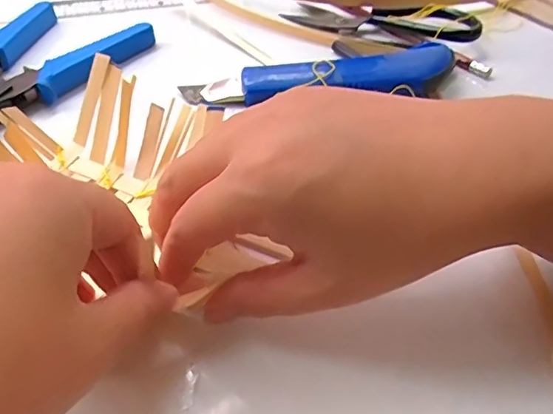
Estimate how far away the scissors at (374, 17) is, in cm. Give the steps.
Opposite edges: (279, 14), (481, 29)
Physical span across the view ≈ 16.0 cm
Span in pixels = √((481 - 279)² + (29 - 14)²) = 203 px
Focal length ≈ 510 px
Depth = focal length · physical span / span in pixels = 510 · 16.0 / 203 = 40.2 cm
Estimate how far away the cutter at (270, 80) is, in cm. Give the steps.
Opposite edges: (187, 102), (453, 66)
Physical span across the view ≈ 17.3 cm
Span in pixels = √((453 - 187)² + (102 - 66)²) = 268 px
Depth = focal length · physical span / span in pixels = 510 · 17.3 / 268 = 32.9 cm
